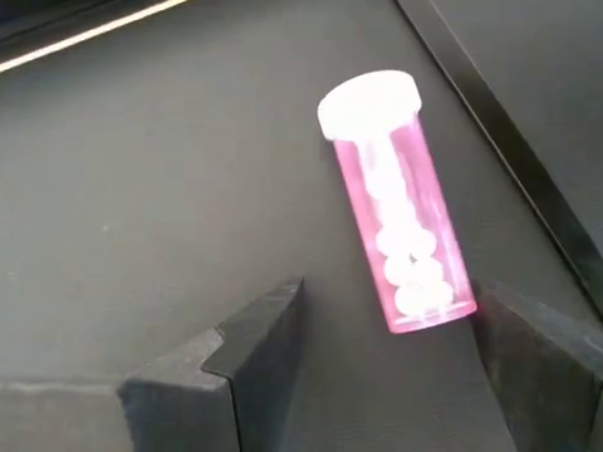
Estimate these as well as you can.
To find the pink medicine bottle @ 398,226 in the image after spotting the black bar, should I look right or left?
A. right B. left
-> B.
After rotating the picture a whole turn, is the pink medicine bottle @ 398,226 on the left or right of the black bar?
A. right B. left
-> B.
